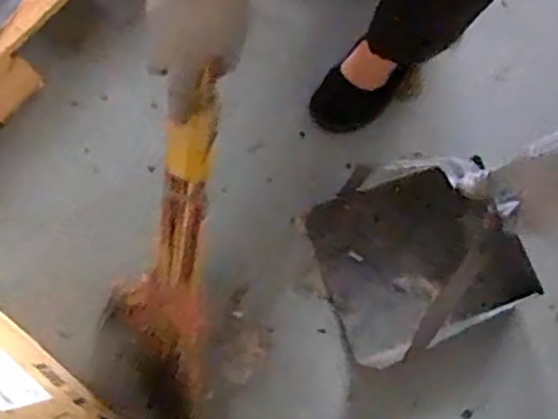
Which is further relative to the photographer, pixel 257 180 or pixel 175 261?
pixel 257 180

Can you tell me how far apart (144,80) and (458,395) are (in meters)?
0.695

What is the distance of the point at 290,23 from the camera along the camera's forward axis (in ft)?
3.450

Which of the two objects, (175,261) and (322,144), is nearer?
(175,261)

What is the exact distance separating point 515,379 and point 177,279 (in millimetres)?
524

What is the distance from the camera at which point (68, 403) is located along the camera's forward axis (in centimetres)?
86.0

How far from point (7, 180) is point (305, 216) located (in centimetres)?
47.6

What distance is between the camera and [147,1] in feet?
3.388

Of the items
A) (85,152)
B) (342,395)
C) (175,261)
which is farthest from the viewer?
(85,152)

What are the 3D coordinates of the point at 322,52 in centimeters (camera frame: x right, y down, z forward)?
(7.2, -26.1, 103.2)

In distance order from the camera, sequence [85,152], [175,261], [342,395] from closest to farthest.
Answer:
[175,261], [342,395], [85,152]

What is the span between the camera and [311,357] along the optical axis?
3.107 ft

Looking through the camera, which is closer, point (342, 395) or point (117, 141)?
point (342, 395)

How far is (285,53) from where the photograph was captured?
1.047m

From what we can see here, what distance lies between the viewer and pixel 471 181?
0.535 meters

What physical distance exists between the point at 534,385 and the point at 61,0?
2.938ft

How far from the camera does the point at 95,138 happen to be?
1033 millimetres

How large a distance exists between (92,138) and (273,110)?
300mm

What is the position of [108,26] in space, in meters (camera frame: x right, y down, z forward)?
(-0.284, -0.304, 1.034)

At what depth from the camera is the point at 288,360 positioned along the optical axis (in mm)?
946

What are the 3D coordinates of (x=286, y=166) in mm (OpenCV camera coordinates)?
(11, -68, 1001)

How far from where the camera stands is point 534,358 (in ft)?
3.083

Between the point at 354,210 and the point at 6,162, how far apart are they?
0.559 metres
